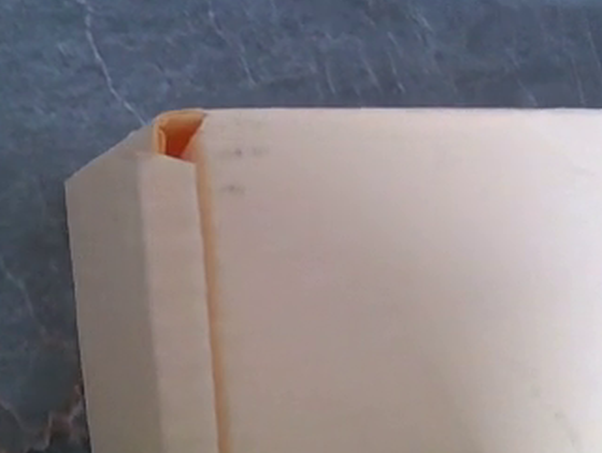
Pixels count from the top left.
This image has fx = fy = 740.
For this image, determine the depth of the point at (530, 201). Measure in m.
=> Roughly 0.092 m.
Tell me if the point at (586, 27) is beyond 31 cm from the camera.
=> no
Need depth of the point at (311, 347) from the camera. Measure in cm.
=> Estimated at 7.6 cm.
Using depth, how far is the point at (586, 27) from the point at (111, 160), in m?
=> Approximately 0.118 m.
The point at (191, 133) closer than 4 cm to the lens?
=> no
